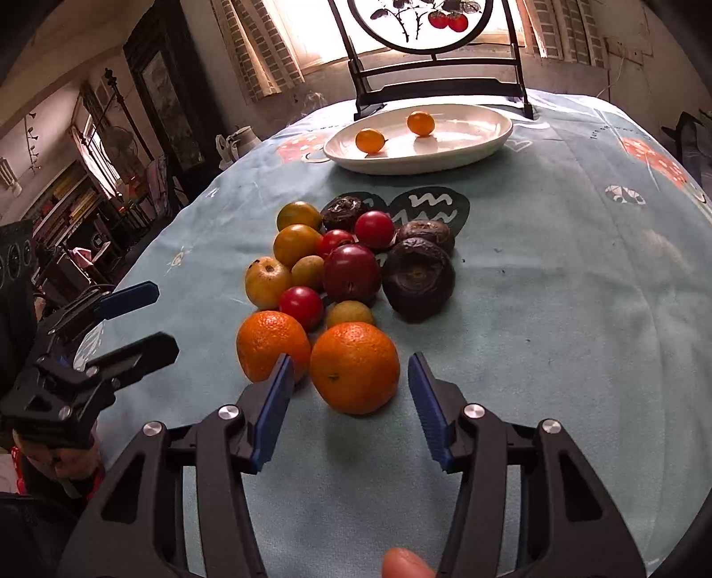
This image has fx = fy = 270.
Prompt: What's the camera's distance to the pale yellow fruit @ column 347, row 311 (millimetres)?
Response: About 153 millimetres from the camera.

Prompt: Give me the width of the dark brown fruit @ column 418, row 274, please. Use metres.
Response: It measures about 0.043 metres.

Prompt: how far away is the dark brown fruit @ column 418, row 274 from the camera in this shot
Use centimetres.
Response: Estimated at 15.5 centimetres.

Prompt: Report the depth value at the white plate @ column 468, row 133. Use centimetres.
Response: Around 31.1 centimetres.

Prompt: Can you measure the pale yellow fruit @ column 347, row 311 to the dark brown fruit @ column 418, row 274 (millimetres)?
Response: About 46 millimetres.

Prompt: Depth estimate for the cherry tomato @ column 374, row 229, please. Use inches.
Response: Looks like 7.9 inches.

